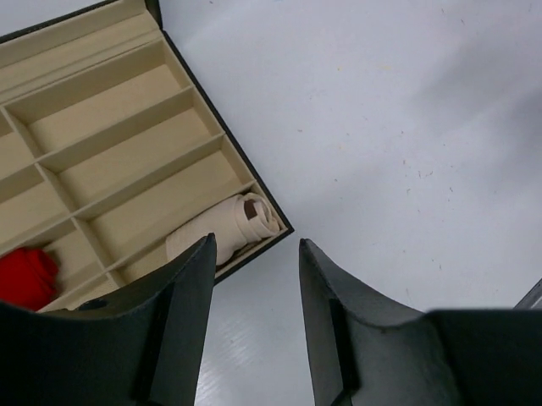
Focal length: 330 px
How far from the camera would you say pixel (x=337, y=189) is?
0.411 m
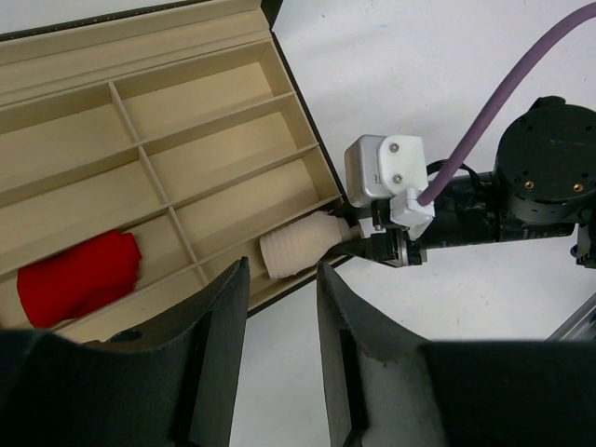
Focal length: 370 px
How far from the camera would you say pixel (x=61, y=197) is?
0.324 m
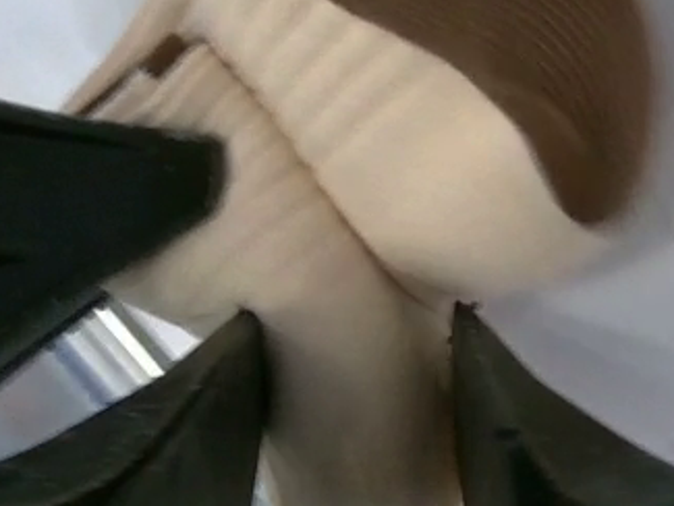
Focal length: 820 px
How far from the camera would you say pixel (x=258, y=392) is?
0.131 m
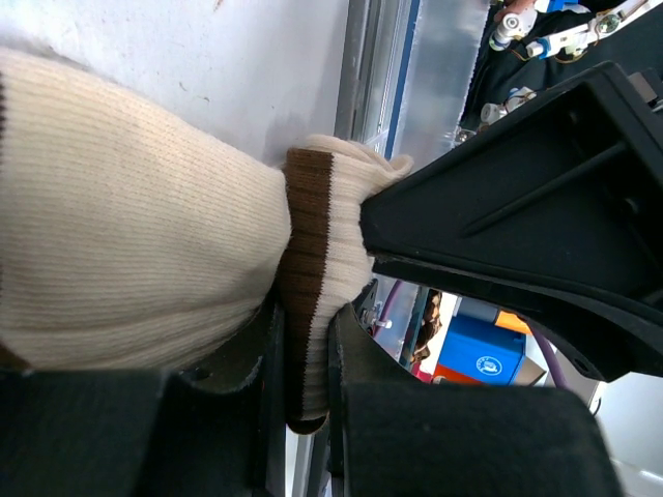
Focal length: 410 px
How far from the camera would you say pixel (x=424, y=46) is?
0.261 m
